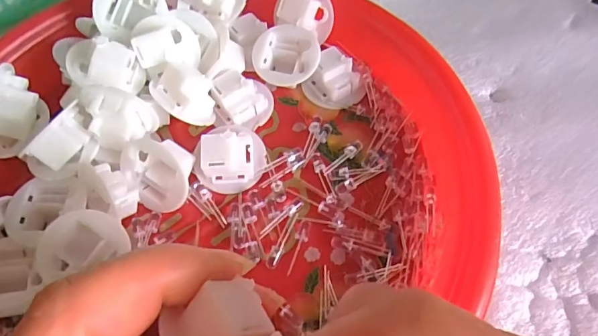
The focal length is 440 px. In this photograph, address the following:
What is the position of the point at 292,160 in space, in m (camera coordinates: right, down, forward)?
(-0.003, -0.004, 0.204)

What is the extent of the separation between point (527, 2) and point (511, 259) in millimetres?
156

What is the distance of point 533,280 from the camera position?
0.597 ft

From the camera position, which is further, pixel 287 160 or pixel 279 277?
pixel 287 160

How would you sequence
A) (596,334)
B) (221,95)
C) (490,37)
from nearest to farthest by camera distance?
(596,334), (221,95), (490,37)

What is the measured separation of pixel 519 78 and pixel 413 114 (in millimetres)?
65

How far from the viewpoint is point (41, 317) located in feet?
0.28

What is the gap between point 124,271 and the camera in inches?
3.72

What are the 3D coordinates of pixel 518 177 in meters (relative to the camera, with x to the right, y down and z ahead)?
(0.100, 0.004, 0.202)

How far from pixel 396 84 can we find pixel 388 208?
0.07m

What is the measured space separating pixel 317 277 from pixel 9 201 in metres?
0.13

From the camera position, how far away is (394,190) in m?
0.20

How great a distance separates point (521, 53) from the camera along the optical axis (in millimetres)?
237

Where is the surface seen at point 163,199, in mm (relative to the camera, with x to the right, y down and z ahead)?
(-59, 14, 192)

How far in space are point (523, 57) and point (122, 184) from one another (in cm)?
20.9

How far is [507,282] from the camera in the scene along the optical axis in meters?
0.18

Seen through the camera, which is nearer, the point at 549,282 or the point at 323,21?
the point at 549,282

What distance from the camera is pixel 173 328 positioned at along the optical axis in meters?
0.10

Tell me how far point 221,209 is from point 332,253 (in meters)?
0.05

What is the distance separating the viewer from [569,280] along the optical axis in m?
0.18

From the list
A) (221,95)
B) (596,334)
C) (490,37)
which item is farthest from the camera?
(490,37)

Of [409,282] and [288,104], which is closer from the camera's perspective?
[409,282]

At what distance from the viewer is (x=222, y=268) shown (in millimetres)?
111
